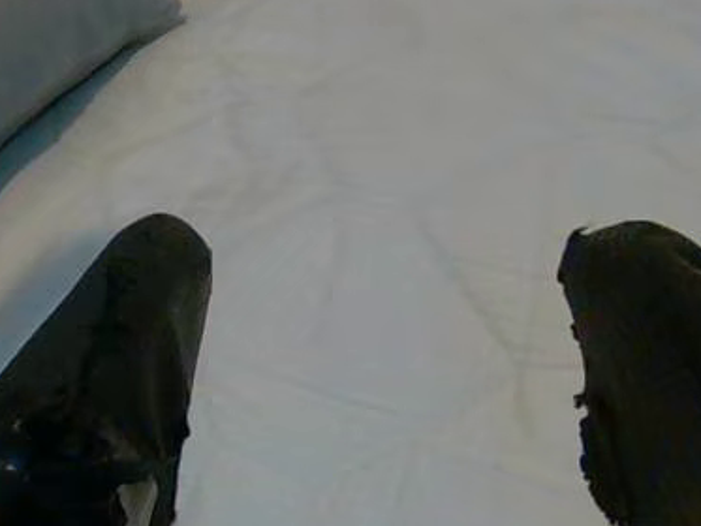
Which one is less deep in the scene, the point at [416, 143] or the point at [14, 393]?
The point at [14, 393].
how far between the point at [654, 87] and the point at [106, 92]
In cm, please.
About 30.1 centimetres.
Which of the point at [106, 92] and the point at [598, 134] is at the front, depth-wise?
The point at [598, 134].
